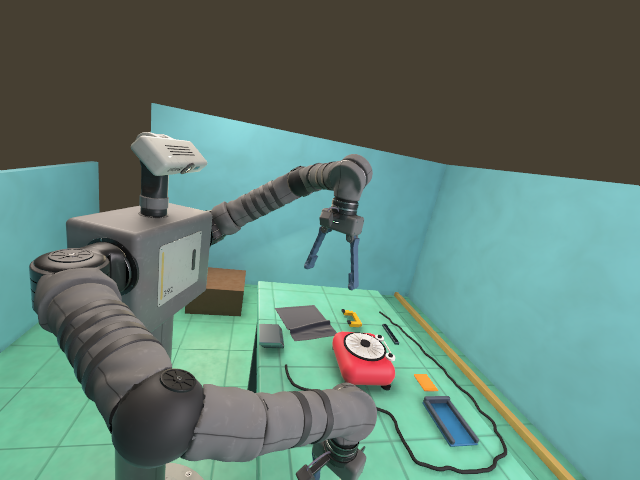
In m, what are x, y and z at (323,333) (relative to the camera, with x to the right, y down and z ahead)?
(0.016, 0.417, 1.299)

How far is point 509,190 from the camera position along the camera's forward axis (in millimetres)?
2484

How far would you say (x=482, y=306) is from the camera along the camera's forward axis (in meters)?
2.62

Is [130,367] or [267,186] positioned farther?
[267,186]

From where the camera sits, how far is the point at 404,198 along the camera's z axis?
11.046ft

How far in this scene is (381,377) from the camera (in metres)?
1.01

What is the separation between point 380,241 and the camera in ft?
11.41

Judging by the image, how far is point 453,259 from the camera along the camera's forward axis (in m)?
3.05

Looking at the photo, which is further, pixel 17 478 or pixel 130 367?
pixel 17 478

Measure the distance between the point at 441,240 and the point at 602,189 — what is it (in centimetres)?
153.8

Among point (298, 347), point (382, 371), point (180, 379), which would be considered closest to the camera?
point (180, 379)

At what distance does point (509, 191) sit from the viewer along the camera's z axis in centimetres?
248.3

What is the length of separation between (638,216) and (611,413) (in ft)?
3.70

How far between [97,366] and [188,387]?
120 mm

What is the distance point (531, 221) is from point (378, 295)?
144.5cm

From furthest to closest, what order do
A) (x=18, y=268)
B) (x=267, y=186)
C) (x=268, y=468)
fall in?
(x=18, y=268), (x=267, y=186), (x=268, y=468)

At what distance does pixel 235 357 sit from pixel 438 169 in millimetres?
2857

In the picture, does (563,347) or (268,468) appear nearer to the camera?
(268,468)

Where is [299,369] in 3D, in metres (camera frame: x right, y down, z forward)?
(-0.074, 0.470, 1.057)

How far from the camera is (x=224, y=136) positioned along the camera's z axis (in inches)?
110.04

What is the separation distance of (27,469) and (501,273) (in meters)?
3.14

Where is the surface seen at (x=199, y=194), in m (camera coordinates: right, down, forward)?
(-1.205, -0.455, 2.911)

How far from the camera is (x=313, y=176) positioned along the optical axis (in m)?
0.83
